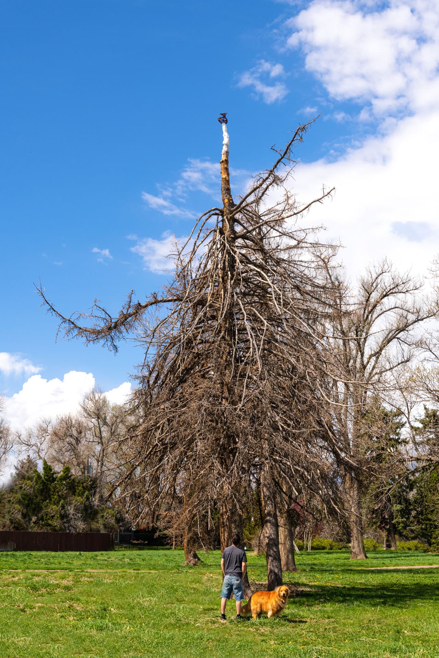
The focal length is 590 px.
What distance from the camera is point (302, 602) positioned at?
11383mm

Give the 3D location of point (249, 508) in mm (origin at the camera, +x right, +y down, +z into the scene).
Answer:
(567, 3385, 11195)

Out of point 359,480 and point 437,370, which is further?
point 437,370

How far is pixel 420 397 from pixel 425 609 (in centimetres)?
1095

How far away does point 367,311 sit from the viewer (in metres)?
26.6

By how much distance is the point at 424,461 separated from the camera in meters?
20.6

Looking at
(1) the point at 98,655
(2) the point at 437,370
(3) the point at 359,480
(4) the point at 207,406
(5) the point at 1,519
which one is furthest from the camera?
(5) the point at 1,519

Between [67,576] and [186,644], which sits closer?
[186,644]

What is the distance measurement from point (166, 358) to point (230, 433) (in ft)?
8.71

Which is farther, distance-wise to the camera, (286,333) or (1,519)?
(1,519)

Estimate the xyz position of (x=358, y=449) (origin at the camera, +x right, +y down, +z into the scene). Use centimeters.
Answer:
(296, 257, 1266)

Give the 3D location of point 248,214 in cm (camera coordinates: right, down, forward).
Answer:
(59, -232, 1201)

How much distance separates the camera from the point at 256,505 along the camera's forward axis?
39.2ft

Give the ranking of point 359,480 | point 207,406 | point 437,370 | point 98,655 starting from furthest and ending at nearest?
point 437,370 > point 359,480 > point 207,406 > point 98,655

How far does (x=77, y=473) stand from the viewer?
49781mm

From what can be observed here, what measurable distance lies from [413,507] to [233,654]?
104ft

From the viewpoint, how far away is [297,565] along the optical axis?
843 inches

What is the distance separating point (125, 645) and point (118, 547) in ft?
116

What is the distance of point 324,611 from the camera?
34.6 ft

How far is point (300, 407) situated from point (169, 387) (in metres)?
2.63

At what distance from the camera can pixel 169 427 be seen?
10.7 meters

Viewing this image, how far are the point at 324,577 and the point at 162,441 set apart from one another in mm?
8340

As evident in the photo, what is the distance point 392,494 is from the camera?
26250 mm
